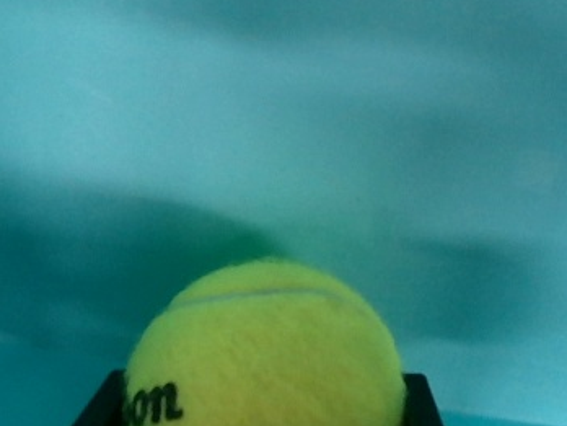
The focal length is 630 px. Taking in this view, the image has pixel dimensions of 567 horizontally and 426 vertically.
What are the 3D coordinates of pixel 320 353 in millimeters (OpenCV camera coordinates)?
(7, 27, 125)

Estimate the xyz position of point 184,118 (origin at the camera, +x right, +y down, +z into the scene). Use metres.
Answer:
(-0.024, -0.023, 0.153)

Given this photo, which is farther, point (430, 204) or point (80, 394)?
point (80, 394)

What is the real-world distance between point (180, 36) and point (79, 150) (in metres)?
0.040

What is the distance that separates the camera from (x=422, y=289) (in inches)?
7.07

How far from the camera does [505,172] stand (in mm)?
158

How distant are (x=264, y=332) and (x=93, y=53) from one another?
74 mm

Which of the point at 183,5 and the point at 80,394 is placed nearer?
the point at 183,5

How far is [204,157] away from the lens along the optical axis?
6.25 inches

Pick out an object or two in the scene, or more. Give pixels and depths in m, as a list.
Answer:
- ball (266, 410): 0.121 m

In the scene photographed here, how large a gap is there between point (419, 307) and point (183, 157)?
0.263ft

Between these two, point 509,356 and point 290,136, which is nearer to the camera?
point 290,136

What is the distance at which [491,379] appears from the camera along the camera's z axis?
0.653 ft

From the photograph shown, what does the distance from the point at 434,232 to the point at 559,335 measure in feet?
0.185

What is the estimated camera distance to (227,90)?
148 mm

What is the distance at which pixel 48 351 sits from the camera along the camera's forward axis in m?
0.198

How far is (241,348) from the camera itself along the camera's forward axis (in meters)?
0.125

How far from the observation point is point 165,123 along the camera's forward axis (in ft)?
0.504
